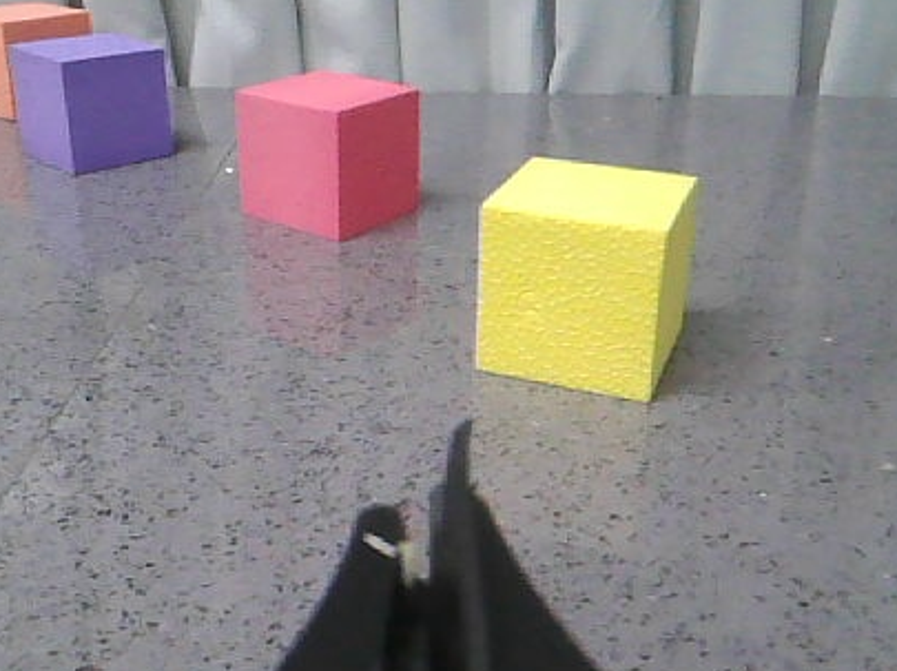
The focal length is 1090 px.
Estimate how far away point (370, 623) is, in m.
0.088
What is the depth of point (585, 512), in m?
0.295
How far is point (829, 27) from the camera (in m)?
0.752
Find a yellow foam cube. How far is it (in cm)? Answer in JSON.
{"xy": [588, 275], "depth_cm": 34.4}
